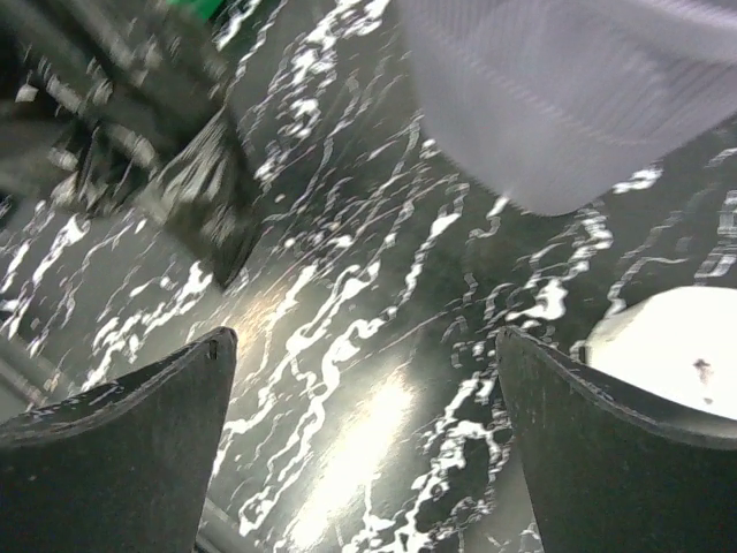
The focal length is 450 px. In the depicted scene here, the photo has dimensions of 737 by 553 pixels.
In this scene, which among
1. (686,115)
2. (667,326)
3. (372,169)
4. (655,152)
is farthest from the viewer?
(372,169)

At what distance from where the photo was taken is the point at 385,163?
0.460m

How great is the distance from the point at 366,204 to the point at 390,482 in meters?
0.269

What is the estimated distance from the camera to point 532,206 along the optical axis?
41.3cm

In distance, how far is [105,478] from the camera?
0.245 ft

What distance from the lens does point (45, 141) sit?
0.219 metres

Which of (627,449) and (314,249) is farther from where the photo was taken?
(314,249)

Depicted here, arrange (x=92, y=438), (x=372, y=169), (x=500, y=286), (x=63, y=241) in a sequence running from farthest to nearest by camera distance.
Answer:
(x=63, y=241)
(x=372, y=169)
(x=500, y=286)
(x=92, y=438)

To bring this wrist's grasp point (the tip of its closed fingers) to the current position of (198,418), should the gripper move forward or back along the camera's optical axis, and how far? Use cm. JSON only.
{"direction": "back", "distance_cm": 3.5}

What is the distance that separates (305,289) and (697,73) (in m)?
0.355

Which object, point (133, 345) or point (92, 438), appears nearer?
point (92, 438)

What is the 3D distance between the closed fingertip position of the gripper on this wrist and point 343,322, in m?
0.298

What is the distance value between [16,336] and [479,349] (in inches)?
19.54

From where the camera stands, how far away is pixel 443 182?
0.450 meters

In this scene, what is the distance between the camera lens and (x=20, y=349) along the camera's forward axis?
488 millimetres

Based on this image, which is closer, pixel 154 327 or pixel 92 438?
pixel 92 438

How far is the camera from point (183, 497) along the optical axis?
106 mm

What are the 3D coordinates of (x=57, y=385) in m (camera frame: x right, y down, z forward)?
(-0.339, 0.111, 0.478)

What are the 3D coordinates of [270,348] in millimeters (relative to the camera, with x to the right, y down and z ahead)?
(-103, 67, 452)

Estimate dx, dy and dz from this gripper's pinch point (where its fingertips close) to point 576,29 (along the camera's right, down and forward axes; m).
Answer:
(0.081, -0.118, 0.026)

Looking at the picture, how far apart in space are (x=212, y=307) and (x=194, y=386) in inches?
14.68

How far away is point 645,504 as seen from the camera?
0.228 feet

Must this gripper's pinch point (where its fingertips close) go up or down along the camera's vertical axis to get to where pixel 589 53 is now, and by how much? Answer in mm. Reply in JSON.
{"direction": "up", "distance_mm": 113}

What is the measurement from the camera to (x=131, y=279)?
1.575 feet

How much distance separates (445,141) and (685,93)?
24.4 centimetres

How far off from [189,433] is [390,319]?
33.7 centimetres

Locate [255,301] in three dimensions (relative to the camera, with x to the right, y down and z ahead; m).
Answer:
(-0.120, 0.020, 0.460)
